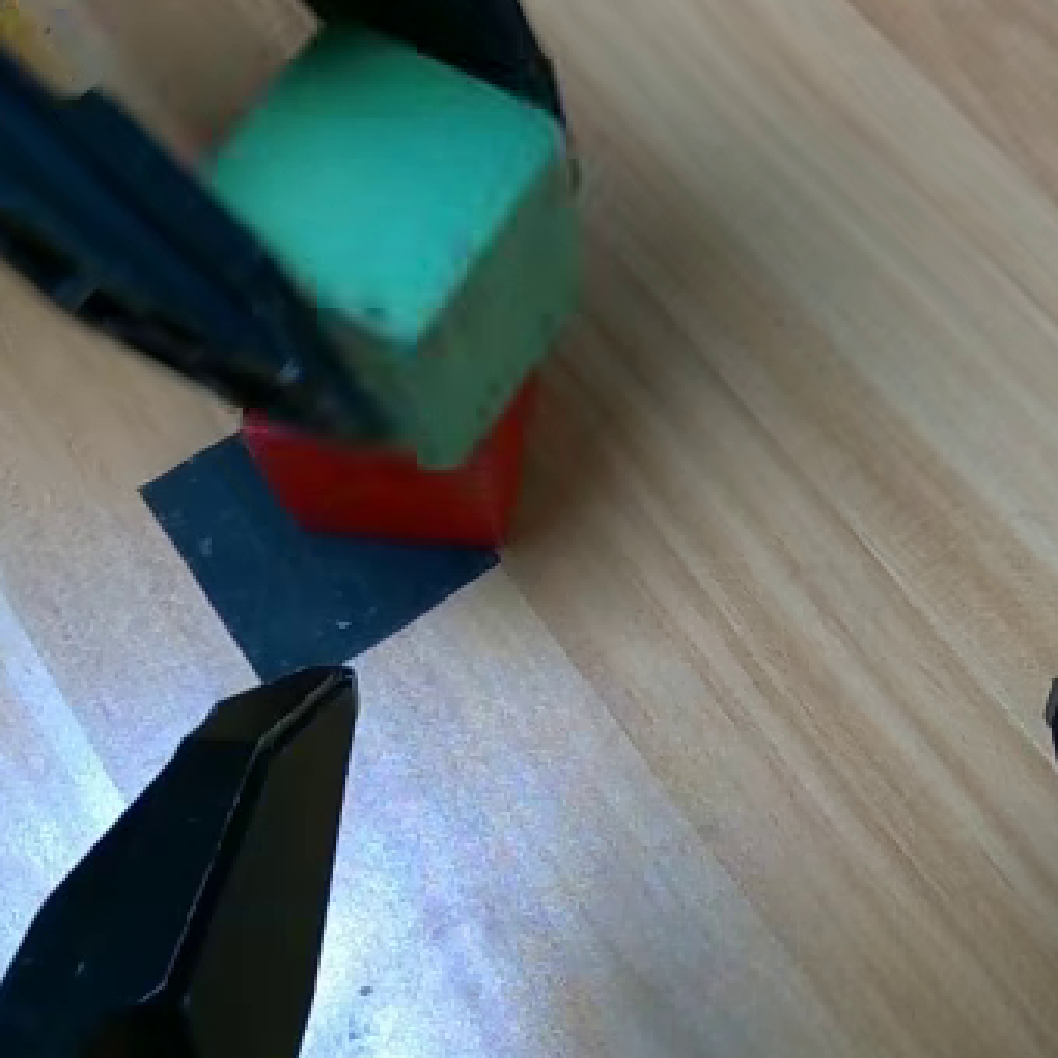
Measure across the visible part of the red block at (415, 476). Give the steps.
True span ≈ 4.3 cm
Edges: (278, 496), (521, 461)
Apparent span = √((521 - 278)² + (496 - 461)²) = 246 px
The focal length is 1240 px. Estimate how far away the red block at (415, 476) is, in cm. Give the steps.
Distance from the camera = focal length × true span / apparent span = 1240 × 4.3 / 246 = 21.7 cm
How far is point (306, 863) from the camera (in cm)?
10.9
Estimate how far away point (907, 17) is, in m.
0.26
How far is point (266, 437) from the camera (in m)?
0.20
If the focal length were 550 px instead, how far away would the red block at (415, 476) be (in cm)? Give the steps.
Distance from the camera = focal length × true span / apparent span = 550 × 4.3 / 246 = 9.6 cm
